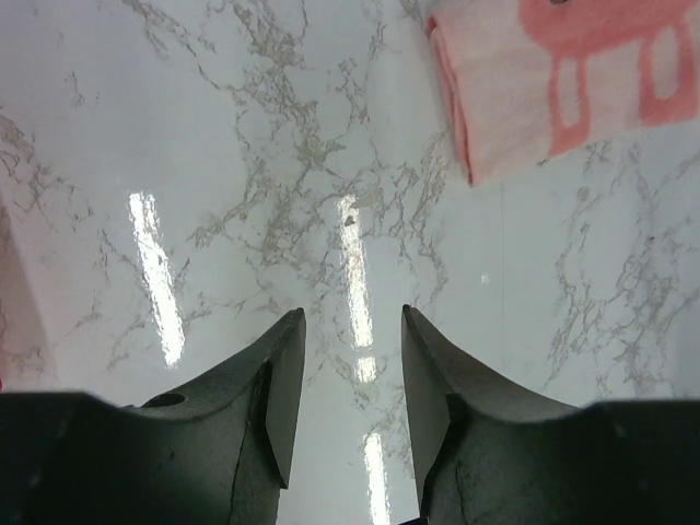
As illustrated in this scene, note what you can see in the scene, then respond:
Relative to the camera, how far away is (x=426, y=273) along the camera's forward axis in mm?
337

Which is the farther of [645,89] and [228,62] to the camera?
[645,89]

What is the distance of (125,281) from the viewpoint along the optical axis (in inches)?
10.81

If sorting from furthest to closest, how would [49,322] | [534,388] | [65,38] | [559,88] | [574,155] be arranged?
[534,388]
[574,155]
[559,88]
[49,322]
[65,38]

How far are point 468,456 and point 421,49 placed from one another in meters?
0.296

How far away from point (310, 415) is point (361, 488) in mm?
91

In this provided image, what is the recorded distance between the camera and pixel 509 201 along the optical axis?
0.345 m

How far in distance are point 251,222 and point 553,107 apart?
0.229m

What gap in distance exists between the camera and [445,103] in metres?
0.307

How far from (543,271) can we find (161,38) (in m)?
0.333

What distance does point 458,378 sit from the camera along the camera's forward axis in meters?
0.087

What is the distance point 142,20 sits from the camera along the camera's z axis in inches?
9.66

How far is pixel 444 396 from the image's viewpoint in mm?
78

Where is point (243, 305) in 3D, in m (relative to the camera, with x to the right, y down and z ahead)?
(-0.079, 0.029, 0.301)

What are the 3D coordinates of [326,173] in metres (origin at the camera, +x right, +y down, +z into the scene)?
(-0.021, -0.063, 0.297)

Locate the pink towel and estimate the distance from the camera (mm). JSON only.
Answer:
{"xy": [568, 77], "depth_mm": 301}

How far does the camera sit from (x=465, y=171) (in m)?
0.305

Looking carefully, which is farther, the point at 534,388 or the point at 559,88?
the point at 534,388
